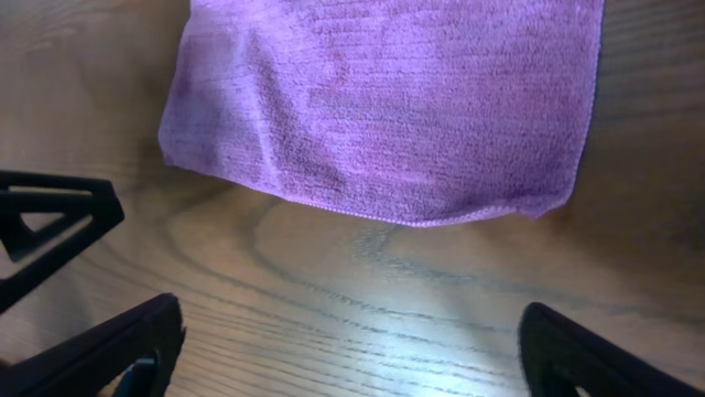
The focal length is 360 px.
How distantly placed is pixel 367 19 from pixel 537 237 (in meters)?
0.149

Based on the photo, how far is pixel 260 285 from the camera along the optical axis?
0.768ft

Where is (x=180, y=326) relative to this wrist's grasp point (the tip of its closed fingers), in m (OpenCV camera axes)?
(-0.044, -0.001, -0.001)

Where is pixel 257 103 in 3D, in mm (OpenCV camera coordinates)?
(-62, -64, 242)

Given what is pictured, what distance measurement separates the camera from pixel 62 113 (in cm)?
39.8

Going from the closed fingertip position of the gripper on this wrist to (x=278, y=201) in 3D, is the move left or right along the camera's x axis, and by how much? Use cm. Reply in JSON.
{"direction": "left", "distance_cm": 4.6}

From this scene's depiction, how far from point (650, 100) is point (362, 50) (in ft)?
0.454

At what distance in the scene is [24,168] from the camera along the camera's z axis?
0.434m

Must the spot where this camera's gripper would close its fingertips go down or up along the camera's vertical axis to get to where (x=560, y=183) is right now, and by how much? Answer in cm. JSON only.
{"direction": "up", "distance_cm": 4.1}

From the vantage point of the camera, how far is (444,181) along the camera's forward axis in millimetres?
178

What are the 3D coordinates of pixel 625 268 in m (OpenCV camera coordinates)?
(0.110, 0.029, 0.142)

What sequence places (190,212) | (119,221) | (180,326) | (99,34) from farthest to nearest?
(99,34)
(190,212)
(119,221)
(180,326)

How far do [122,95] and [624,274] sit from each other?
40.2 centimetres

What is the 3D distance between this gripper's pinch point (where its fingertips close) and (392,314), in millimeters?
100

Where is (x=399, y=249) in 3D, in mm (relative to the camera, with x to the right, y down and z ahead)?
(26, 28, 189)

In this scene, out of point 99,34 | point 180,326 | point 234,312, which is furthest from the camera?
point 99,34

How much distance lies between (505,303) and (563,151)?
0.072 m

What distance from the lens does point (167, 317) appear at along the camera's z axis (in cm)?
8.9

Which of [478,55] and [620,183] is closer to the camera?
[620,183]

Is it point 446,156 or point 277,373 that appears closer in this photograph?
point 446,156

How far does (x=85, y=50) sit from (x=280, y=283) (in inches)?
14.22

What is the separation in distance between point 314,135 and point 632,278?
0.563ft

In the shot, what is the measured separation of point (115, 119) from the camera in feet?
1.120

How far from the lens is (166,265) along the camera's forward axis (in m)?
0.283

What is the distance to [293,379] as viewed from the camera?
21.4cm

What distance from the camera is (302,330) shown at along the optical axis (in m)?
0.215

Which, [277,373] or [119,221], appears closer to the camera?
[119,221]
